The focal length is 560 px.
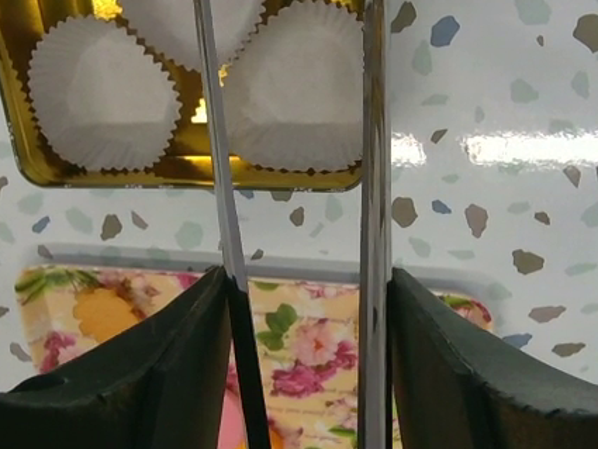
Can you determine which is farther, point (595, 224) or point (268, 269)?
point (268, 269)

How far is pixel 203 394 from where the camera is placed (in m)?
0.11

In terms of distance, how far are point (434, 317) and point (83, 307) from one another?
29.5 cm

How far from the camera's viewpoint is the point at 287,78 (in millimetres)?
260

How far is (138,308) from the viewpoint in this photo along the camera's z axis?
0.36 metres

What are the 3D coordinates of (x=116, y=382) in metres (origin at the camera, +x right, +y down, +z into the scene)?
(-0.024, 0.021, 0.073)

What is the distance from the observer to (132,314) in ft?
1.14

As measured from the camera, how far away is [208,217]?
1.081 ft

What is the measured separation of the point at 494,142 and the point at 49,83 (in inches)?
8.91

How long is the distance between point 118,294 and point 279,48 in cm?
18.5

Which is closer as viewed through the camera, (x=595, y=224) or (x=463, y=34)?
(x=463, y=34)

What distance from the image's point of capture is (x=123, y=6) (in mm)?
253

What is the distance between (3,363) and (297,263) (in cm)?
23.9

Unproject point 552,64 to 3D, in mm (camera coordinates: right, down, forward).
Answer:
(124, -79, 265)

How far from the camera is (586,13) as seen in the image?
0.25m

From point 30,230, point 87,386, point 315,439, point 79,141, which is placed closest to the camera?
point 87,386

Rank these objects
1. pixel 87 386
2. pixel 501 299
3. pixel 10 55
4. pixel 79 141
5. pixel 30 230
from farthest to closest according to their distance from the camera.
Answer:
pixel 30 230
pixel 501 299
pixel 79 141
pixel 10 55
pixel 87 386

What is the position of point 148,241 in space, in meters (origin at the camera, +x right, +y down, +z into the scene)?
(-0.092, 0.010, 0.343)

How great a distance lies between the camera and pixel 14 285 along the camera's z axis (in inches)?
13.70

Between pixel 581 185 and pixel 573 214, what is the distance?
18 millimetres

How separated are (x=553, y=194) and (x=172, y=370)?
26.4 cm

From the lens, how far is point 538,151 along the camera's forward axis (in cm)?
28.5

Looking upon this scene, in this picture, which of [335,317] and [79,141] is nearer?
[79,141]
